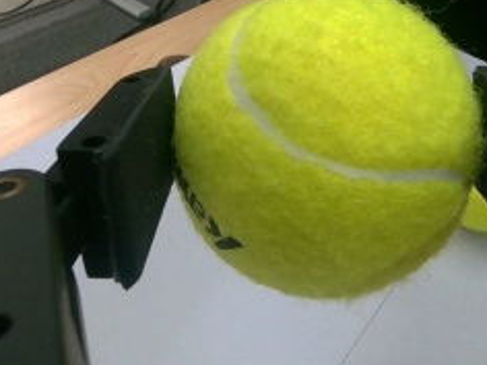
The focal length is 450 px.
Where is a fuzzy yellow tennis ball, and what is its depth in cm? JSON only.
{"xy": [327, 118], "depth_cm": 6.3}
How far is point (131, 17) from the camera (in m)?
1.758
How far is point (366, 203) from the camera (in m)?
0.064
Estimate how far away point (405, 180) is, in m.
0.066
